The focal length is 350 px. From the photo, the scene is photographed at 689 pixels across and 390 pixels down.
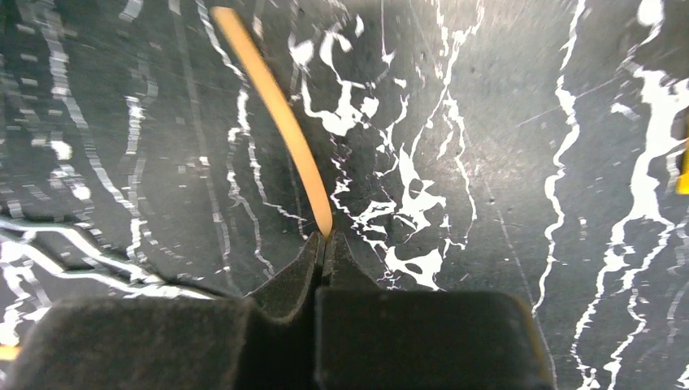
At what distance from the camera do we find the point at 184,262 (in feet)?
0.609

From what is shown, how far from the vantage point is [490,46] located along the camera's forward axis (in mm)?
133

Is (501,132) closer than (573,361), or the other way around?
(501,132)

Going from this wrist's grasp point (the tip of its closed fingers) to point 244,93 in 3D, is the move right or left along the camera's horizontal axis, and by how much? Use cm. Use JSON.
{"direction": "left", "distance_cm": 3.4}

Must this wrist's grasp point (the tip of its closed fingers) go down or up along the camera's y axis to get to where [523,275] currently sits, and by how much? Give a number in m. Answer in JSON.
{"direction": "down", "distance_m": 0.020}

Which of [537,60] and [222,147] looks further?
[222,147]

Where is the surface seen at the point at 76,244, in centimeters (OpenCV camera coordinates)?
(-14.3, 2.5, 18.6)

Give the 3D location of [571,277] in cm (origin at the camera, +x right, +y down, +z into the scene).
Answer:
(11.0, 3.8, 17.0)

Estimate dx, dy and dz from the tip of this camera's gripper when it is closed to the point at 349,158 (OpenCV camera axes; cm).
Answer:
(1.0, -3.5, 0.6)

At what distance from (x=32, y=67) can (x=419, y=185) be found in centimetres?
17.5

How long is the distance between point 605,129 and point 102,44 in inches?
8.22

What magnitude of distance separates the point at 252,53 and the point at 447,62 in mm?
77

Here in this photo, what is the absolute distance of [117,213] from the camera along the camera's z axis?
177 millimetres

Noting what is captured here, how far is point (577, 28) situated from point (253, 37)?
122 millimetres

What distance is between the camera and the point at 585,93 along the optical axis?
0.448 ft

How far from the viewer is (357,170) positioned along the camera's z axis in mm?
157

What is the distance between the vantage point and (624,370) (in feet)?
0.628

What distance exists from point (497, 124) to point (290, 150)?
0.088 meters

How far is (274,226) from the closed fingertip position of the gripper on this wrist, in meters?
0.036

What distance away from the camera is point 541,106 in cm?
14.0

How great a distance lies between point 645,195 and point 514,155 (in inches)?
2.39

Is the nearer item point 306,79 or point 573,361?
point 306,79

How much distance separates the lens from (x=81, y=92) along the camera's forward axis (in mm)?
153

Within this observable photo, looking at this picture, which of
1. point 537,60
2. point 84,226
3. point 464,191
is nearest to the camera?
point 537,60

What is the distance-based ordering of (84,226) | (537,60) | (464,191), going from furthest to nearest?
1. (84,226)
2. (464,191)
3. (537,60)

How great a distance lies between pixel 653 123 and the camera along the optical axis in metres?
0.139

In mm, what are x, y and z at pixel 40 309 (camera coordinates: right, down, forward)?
(-182, 66, 208)
